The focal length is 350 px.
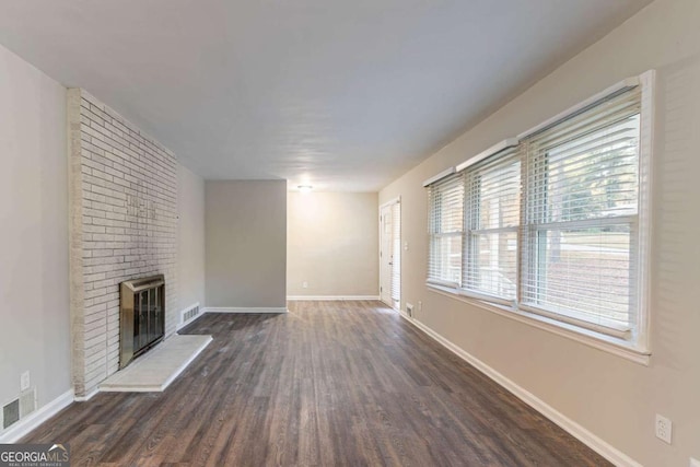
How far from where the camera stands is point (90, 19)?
1.83 meters

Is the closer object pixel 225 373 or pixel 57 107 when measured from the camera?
pixel 57 107

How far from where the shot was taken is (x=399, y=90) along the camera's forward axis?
2652 millimetres

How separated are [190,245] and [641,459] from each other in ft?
18.9

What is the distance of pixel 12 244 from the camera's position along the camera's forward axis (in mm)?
2182

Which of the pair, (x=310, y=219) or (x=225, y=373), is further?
(x=310, y=219)

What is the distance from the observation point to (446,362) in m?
3.65

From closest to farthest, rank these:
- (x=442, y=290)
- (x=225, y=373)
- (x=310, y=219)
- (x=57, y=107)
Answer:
(x=57, y=107) → (x=225, y=373) → (x=442, y=290) → (x=310, y=219)

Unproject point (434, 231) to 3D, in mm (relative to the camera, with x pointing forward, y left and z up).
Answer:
(4707, -1154, 30)

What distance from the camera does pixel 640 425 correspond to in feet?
5.88

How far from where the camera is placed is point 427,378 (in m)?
3.22

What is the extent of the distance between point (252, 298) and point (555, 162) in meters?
5.39

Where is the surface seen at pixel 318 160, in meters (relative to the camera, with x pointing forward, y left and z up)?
(4.81, 0.43, 1.02)

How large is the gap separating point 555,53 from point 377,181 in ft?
14.4

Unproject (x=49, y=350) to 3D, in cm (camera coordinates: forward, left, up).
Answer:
(248, 215, -84)

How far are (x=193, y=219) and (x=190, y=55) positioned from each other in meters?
4.10

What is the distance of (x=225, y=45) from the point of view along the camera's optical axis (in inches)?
80.8

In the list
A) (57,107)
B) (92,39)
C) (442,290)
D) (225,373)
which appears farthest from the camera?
(442,290)

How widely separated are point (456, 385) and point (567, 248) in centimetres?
152

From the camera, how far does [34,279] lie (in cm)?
235

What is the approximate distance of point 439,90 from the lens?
2.67 metres

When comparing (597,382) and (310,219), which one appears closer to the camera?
(597,382)

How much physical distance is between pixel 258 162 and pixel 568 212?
156 inches
